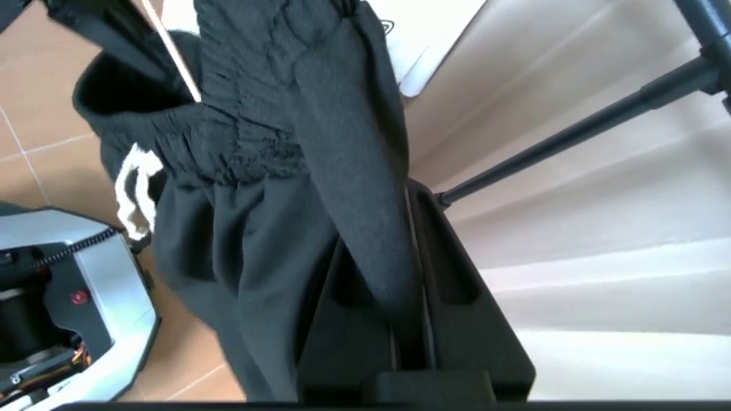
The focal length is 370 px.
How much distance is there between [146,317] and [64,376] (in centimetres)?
22.1

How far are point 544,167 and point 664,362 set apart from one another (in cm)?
37.5

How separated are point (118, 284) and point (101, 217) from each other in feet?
1.114

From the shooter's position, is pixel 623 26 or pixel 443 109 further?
pixel 443 109

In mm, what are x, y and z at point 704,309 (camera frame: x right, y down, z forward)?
(483, 149, 513)

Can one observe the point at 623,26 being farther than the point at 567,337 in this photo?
No

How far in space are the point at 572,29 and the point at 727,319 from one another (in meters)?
0.458

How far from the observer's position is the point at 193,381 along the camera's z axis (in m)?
1.041

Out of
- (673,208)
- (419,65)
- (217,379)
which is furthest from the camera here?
(217,379)

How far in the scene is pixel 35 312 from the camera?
2.596ft

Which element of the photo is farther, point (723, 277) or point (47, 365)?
point (47, 365)

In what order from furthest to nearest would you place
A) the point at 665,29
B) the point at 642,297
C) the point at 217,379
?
the point at 217,379
the point at 642,297
the point at 665,29

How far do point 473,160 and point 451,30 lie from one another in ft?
0.823

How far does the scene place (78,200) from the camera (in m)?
1.051

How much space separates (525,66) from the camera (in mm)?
647

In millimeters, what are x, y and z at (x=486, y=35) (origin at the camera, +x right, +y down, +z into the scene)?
(206, -281, 610)

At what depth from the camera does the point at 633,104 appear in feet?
0.996

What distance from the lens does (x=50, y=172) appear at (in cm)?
104.1

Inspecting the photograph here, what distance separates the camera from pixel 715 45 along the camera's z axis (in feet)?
0.846

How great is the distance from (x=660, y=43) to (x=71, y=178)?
4.447ft

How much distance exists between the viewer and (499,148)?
67.6 cm

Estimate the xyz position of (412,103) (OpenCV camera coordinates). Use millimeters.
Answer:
(109, -220, 800)

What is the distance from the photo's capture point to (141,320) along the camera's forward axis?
832 millimetres
